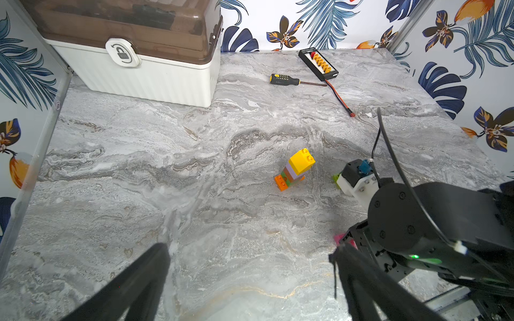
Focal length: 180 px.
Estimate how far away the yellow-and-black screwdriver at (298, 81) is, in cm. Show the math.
Physical span ~ 19.2 cm
Opposite edges: (269, 78), (327, 85)
Span in the image = sqrt((327 - 269)**2 + (85 - 78)**2) = 58 px
Distance from the camera = focal length * physical span / span in the image = 180 * 19.2 / 58 = 59.6 cm
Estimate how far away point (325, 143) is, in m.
0.468
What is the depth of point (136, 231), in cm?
32.2
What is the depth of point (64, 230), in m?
0.310
